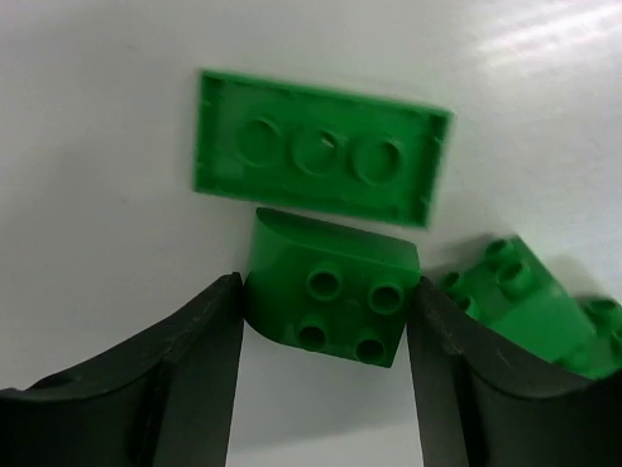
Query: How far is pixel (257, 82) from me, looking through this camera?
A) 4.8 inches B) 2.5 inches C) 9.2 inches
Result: A) 4.8 inches
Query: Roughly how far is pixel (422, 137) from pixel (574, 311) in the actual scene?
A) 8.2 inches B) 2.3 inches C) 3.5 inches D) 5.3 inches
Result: B) 2.3 inches
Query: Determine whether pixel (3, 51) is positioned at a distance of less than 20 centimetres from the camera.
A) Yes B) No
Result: A) Yes
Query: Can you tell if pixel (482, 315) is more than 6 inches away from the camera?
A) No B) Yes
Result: A) No
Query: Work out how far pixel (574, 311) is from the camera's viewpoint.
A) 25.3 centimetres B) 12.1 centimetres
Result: B) 12.1 centimetres
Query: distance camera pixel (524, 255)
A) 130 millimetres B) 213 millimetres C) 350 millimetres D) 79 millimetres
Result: A) 130 millimetres
